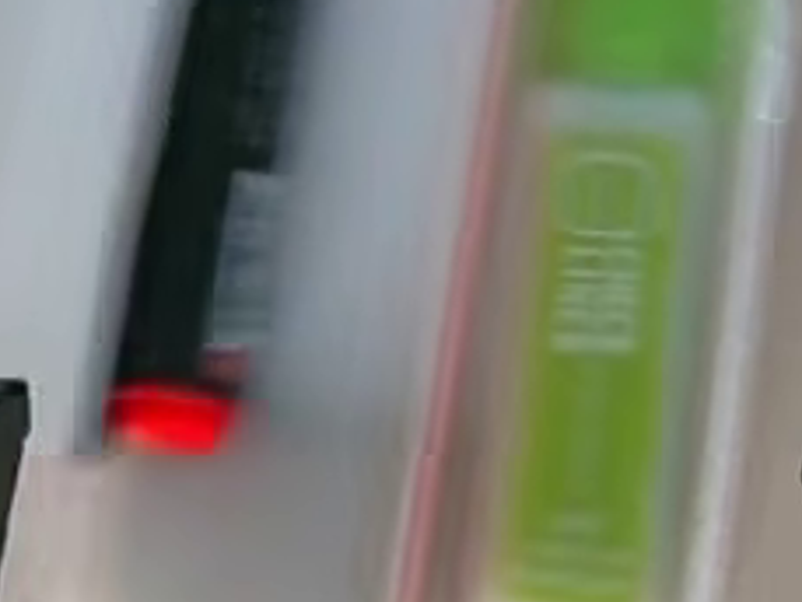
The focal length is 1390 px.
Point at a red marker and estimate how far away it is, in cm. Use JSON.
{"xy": [197, 309], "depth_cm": 19.2}
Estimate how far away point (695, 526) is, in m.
0.18
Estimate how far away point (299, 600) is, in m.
0.19
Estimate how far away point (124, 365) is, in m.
0.19
